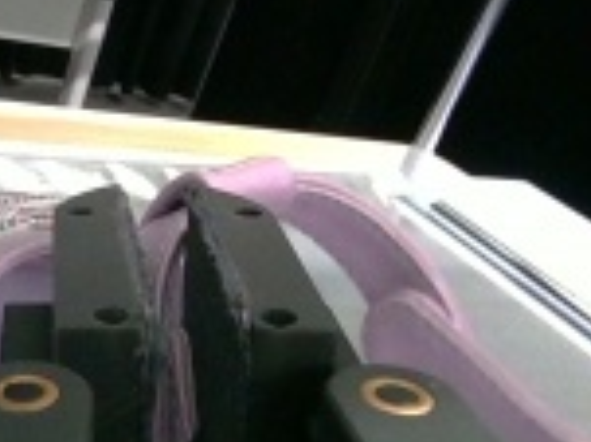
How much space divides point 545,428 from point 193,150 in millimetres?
309

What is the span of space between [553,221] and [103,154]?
0.882 ft

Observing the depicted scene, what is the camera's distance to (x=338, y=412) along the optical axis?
0.072 meters

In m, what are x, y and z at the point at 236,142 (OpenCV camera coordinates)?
(-0.030, -0.039, 0.425)

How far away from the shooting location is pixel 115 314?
3.29 inches

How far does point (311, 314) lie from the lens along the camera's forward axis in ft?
0.273

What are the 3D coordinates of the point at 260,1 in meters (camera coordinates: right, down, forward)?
(-0.081, -0.472, 1.854)

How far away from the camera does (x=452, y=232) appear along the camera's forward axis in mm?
429

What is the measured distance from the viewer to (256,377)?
0.258 feet

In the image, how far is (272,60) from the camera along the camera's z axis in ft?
6.137

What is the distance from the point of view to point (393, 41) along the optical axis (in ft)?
5.711

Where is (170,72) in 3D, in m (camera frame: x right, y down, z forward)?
(-0.301, -0.358, 2.024)

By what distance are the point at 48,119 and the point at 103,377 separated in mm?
311

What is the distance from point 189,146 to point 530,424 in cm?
31.1

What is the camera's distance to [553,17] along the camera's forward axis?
135.5 cm

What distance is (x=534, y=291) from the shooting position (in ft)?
1.315
